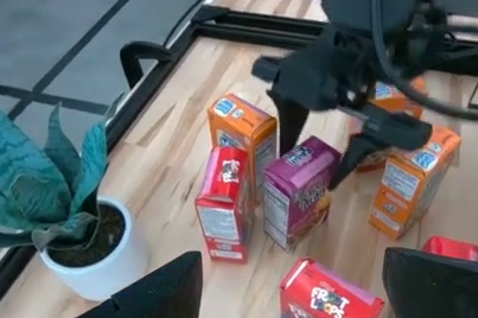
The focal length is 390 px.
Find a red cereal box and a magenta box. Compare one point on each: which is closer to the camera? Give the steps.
Red cereal box: at (330, 310), depth ≈ 29.7 cm
Magenta box: at (298, 175), depth ≈ 37.8 cm
Comparison: 29.7 < 37.8
Closer: red cereal box
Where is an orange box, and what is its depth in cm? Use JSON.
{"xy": [416, 167], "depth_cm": 37.4}
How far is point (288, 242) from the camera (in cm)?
44.8
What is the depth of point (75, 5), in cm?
262.7
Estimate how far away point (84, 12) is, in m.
2.56
